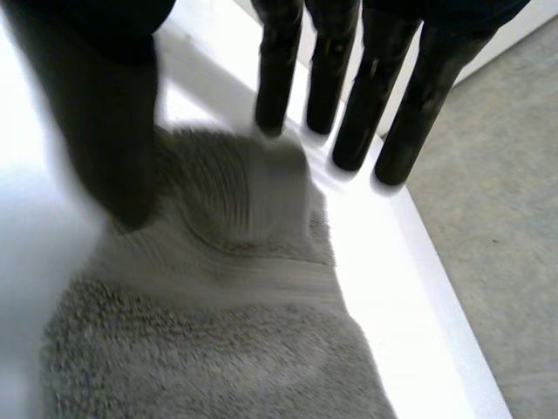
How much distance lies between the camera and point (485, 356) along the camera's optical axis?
1.825 feet

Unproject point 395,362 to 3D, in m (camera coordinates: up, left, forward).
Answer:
(-0.142, -0.109, 0.311)

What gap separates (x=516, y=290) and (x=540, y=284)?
0.111 feet

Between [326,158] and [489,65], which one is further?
[489,65]

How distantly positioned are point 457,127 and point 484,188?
160 mm

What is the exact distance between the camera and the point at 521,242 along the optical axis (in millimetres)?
580

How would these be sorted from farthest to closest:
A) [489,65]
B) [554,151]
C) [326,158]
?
1. [489,65]
2. [554,151]
3. [326,158]

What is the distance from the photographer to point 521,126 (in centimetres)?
64.6

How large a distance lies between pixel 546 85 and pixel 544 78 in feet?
0.051

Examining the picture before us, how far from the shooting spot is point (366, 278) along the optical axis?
1.154 feet

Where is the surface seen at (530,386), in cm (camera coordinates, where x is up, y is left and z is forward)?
(-26.7, -37.9, 50.7)

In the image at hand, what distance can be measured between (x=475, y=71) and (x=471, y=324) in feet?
1.751

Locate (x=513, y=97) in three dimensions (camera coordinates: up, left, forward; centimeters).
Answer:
(21.7, -47.4, 67.7)

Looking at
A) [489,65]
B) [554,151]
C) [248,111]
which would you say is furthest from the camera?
[489,65]

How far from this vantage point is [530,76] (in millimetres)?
667

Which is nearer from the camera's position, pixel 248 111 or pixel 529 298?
pixel 248 111

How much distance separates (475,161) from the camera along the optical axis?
687mm

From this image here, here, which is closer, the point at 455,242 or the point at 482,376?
the point at 482,376

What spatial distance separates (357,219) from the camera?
428 mm

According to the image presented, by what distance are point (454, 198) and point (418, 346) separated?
413 millimetres

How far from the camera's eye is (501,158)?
65.1 cm

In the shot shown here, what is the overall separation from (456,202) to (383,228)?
0.943 ft

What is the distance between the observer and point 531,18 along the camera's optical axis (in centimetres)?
67.1
